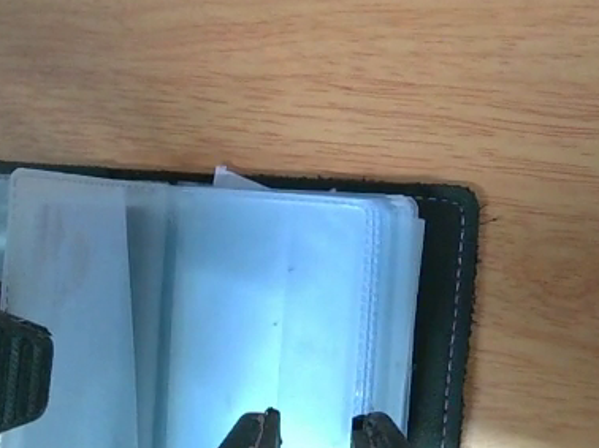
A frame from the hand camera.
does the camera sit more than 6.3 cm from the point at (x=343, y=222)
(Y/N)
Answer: Y
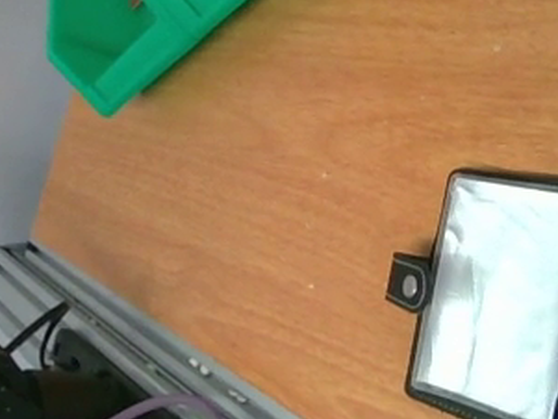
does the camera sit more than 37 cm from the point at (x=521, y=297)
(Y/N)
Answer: N
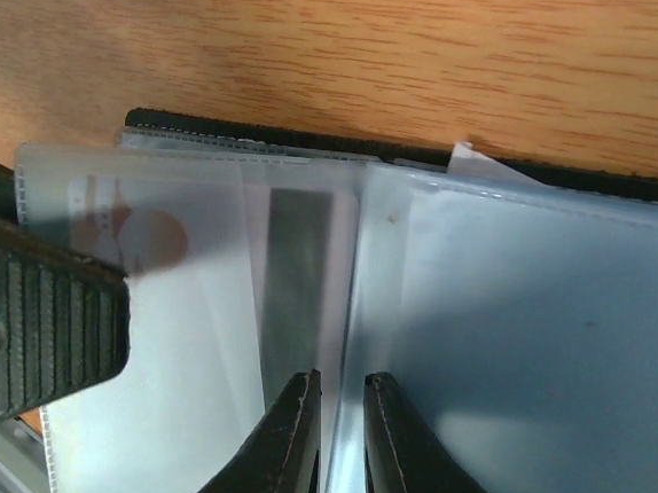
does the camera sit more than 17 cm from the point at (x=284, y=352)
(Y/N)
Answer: N
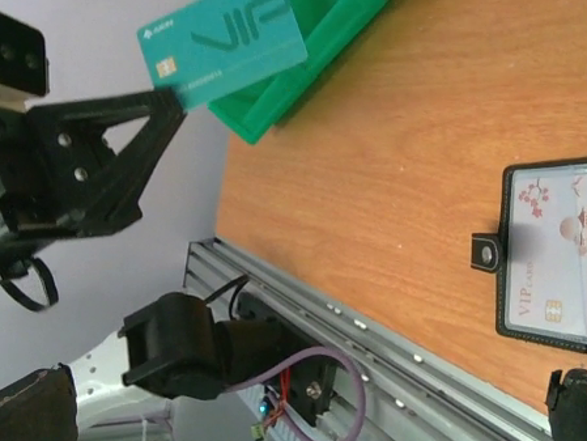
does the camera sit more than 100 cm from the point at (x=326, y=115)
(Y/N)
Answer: N
